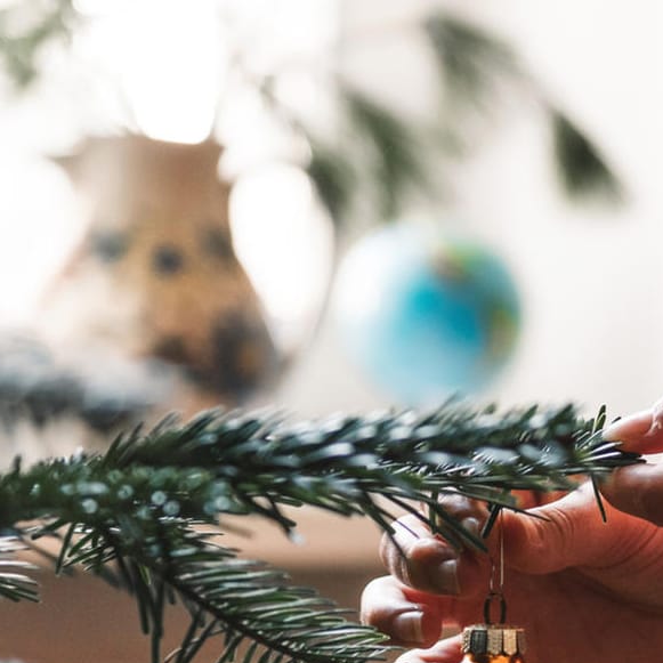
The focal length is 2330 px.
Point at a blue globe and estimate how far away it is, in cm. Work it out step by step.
Pixel: (425, 313)
Edge pixels: (342, 263), (507, 361)
Size in the image = √((507 − 342)² + (361 − 263)²) = 192 px
True size ≈ 12.5 cm
Distance from the camera = focal length × true size ÷ size in the image = 2330 × 12.5 ÷ 192 = 151.7 cm
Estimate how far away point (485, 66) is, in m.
1.66
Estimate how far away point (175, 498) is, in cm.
55.0
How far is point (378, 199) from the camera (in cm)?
163.9
